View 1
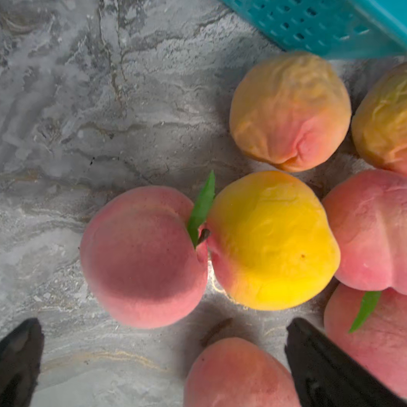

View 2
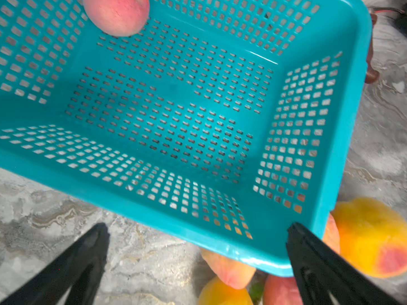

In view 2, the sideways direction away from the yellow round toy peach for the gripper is left.
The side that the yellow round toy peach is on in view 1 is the right.
